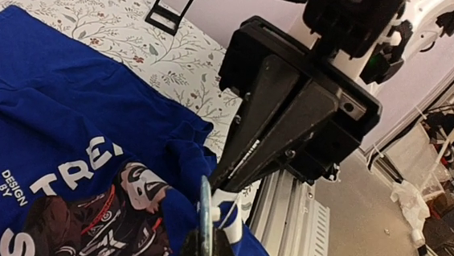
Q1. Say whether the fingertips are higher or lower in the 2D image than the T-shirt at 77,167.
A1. The fingertips are lower in the 2D image.

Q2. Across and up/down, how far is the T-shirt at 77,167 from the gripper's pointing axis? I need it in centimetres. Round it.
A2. Aligning the claw with the T-shirt at 77,167 in the gripper's frame takes 12 cm to the left and 7 cm down.

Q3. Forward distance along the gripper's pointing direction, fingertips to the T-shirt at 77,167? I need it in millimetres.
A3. The approach depth from the fingertips to the T-shirt at 77,167 is about 123 mm.

